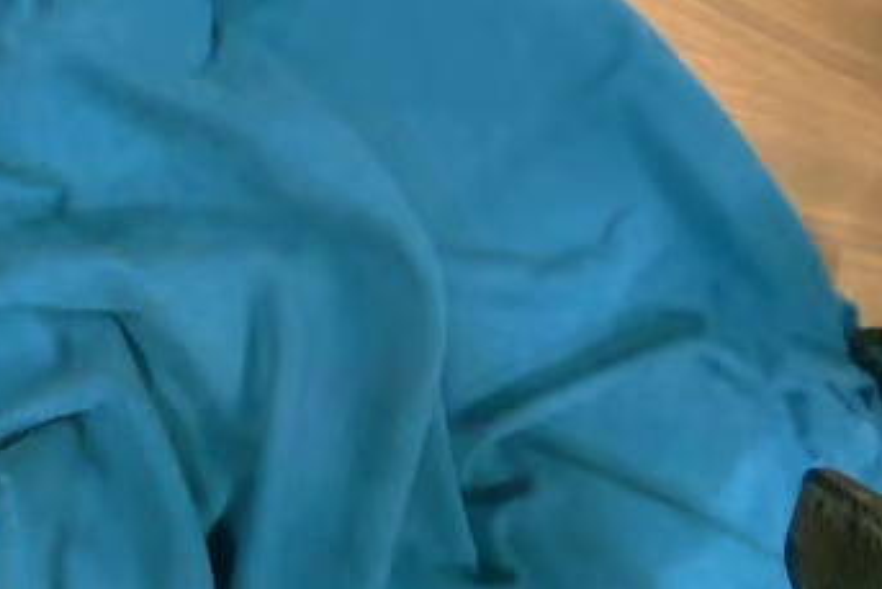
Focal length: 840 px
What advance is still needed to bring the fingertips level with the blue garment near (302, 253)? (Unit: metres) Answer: 0.201
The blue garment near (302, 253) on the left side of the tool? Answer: Yep.
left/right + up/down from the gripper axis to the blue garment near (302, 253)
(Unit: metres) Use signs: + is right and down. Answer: (-0.033, 0.077)
